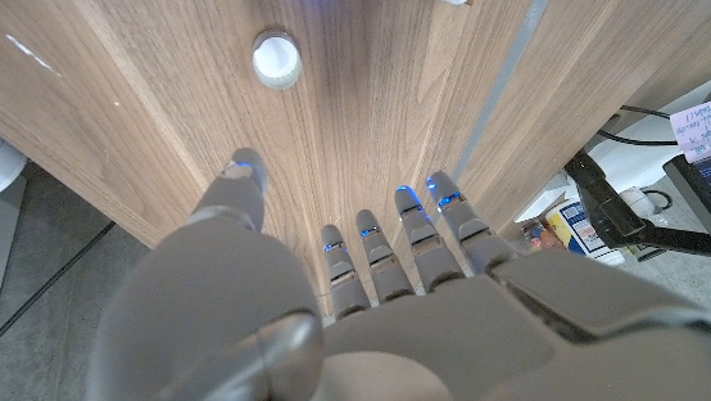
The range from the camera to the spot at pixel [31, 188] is 44.4 inches.
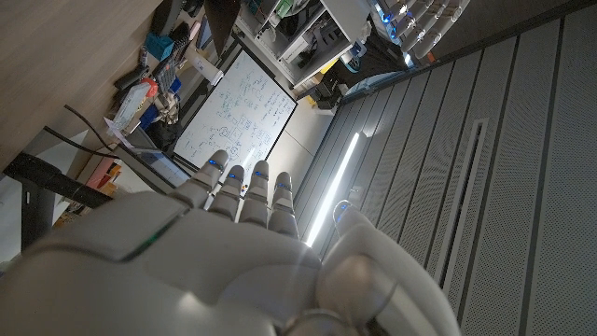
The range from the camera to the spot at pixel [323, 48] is 81.6 inches.
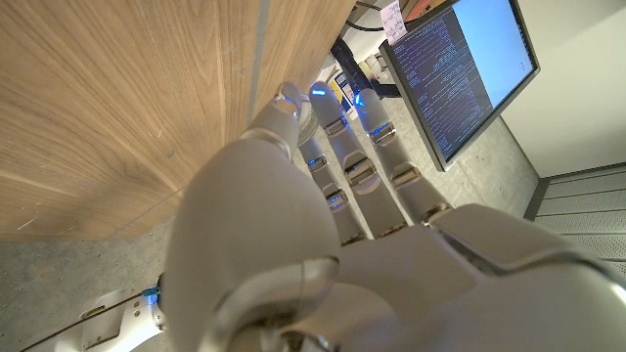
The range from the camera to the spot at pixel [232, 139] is 25.1 inches.
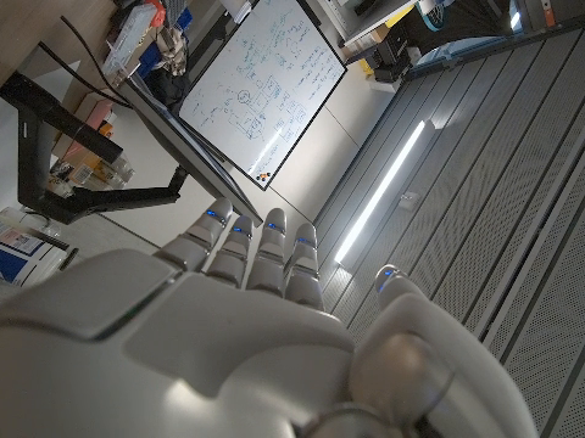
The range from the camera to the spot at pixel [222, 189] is 24.9 inches.
